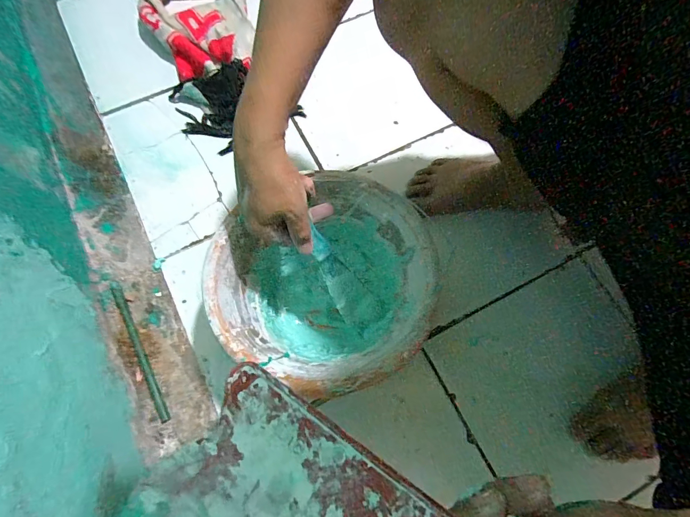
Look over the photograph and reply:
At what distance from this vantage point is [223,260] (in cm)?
41.6

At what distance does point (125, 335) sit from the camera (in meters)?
0.551

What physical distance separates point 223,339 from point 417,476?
0.317 metres

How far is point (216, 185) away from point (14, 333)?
0.339 meters

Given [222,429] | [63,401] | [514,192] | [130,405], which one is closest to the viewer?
[222,429]

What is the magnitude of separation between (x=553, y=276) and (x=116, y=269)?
0.664 meters

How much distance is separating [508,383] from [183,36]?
788mm

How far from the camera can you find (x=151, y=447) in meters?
0.495

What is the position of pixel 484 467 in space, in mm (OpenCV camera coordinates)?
(183, 275, 491)

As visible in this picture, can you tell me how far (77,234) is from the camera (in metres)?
0.582

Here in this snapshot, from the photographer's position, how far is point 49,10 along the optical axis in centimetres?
74.0

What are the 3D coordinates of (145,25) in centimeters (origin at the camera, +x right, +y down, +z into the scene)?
(-36.1, -42.2, 67.6)

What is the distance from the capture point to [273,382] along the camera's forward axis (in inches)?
9.03

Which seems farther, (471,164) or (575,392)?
(471,164)

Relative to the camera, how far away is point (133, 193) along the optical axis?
61.7 centimetres

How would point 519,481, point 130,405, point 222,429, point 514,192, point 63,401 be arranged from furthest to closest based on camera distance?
point 514,192
point 130,405
point 63,401
point 222,429
point 519,481

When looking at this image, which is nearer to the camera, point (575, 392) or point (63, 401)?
point (63, 401)

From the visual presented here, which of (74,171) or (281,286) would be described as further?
(74,171)

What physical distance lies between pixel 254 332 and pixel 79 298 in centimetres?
26.5

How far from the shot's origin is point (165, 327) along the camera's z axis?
0.553 metres

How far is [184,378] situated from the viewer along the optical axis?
20.92 inches

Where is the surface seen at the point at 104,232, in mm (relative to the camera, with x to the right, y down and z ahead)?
(-384, -41, 596)

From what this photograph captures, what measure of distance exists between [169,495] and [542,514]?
203 mm
